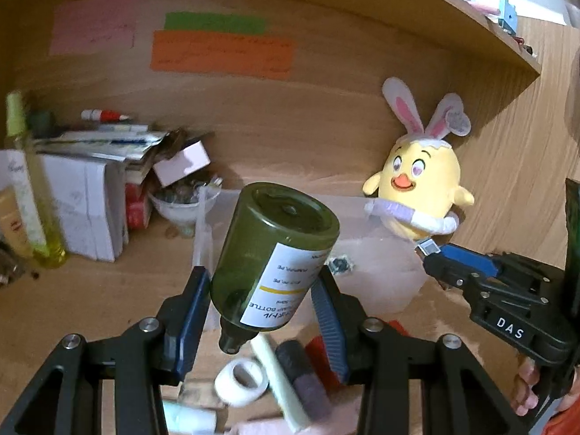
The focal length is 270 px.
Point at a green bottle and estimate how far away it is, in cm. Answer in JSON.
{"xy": [280, 238], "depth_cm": 8.5}
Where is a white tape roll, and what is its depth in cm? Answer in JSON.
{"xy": [241, 382], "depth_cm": 17.9}
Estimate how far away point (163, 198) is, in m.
0.346
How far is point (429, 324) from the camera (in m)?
0.270
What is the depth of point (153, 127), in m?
0.381
